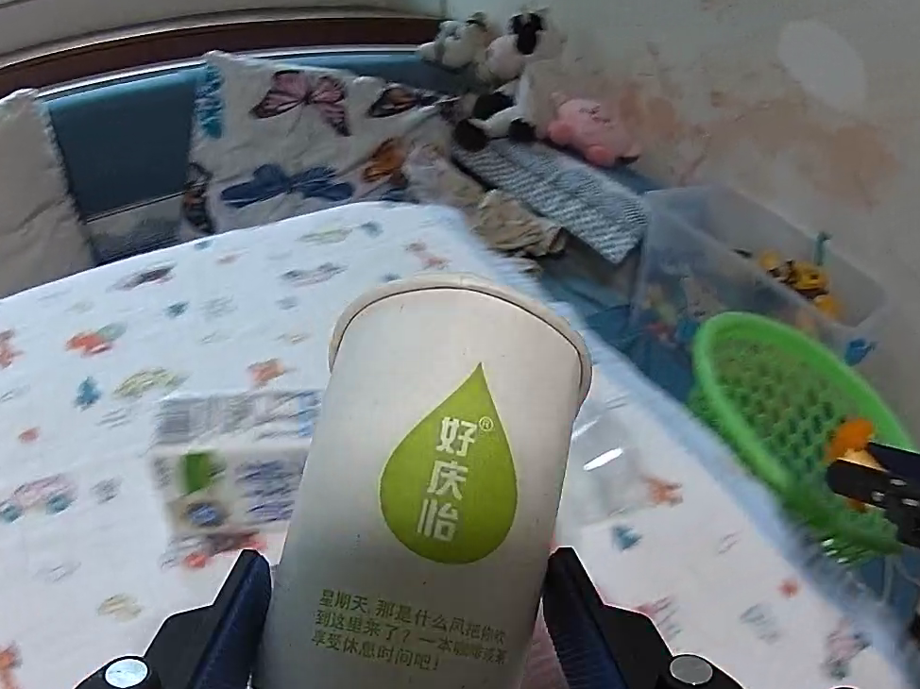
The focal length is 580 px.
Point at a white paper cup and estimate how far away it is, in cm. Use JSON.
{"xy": [406, 587], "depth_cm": 9.3}
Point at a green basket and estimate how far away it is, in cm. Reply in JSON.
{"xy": [774, 391], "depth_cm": 51.1}
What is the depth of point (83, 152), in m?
0.937
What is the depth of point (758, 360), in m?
0.494
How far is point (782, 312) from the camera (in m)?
0.730
